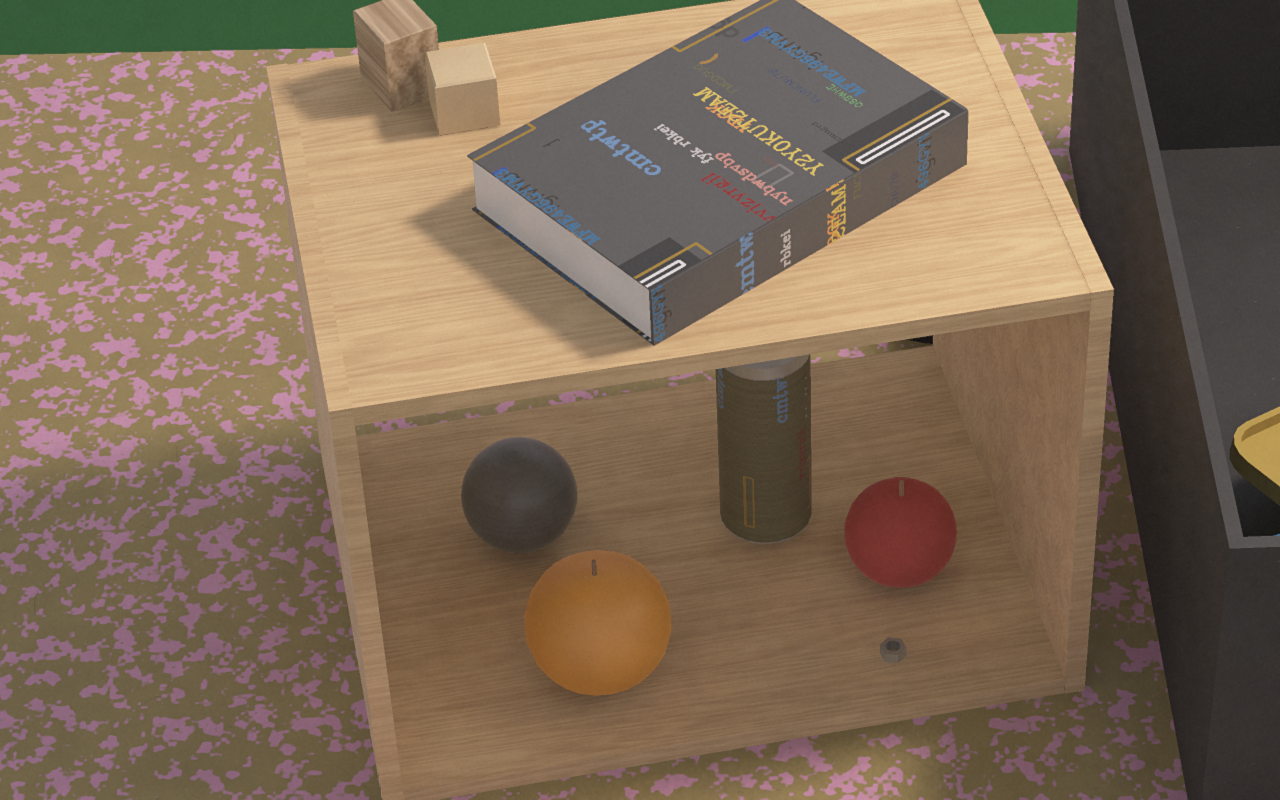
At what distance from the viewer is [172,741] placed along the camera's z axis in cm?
182.2

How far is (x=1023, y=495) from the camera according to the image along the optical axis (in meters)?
1.846

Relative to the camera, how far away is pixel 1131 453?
1933mm

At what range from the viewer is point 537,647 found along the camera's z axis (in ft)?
5.871

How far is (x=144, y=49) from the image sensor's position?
351.3 centimetres

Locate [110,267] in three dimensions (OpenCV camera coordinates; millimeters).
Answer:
(-342, -86, 2133)

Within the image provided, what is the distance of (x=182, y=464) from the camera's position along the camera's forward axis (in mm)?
1990

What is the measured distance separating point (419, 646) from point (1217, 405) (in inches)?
20.01

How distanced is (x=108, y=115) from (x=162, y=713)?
565 mm

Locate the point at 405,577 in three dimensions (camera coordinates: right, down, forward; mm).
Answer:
(-134, 102, 1894)

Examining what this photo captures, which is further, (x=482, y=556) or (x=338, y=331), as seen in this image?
(x=482, y=556)

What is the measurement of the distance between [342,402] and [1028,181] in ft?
1.236

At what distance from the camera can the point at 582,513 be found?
192.8 centimetres

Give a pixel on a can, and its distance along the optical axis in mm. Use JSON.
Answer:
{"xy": [765, 448], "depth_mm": 1848}

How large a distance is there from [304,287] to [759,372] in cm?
26.6

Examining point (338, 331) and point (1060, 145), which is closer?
point (338, 331)

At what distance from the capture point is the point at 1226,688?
5.432ft
